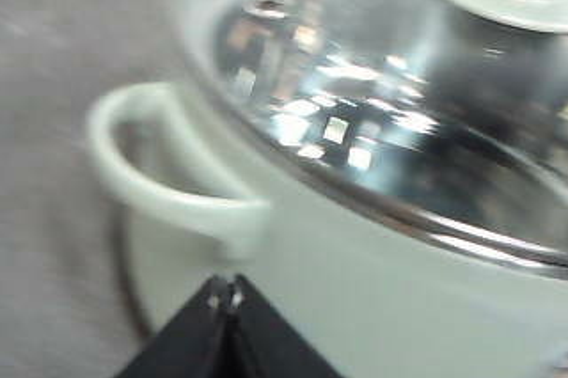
The approach-axis offset between the TCP and the pot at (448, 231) is 8.3 cm.
To be in line with the pot, the fingertips should slide 6.1 cm to the right.
